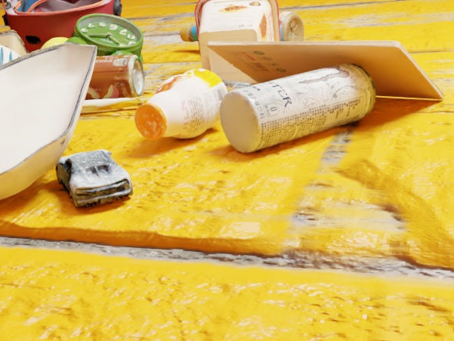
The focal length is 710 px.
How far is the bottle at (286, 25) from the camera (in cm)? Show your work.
Edge pixels: (182, 27), (304, 27)
Actual size ≈ 19.9 cm
Size in pixels = 304 − 182 = 122 px
Depth = focal length × actual size ÷ size in pixels = 710 × 19.9 ÷ 122 = 115.8 cm
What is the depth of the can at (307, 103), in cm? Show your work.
Edge pixels: (222, 127), (374, 87)
Actual size ≈ 14.7 cm
Size in pixels = √((374 − 222)² + (127 − 87)²) = 157 px
Depth = focal length × actual size ÷ size in pixels = 710 × 14.7 ÷ 157 = 66.5 cm
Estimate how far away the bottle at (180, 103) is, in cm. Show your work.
Edge pixels: (135, 113), (219, 113)
Actual size ≈ 8.2 cm
Size in pixels = 219 − 135 = 84 px
Depth = focal length × actual size ÷ size in pixels = 710 × 8.2 ÷ 84 = 69.3 cm
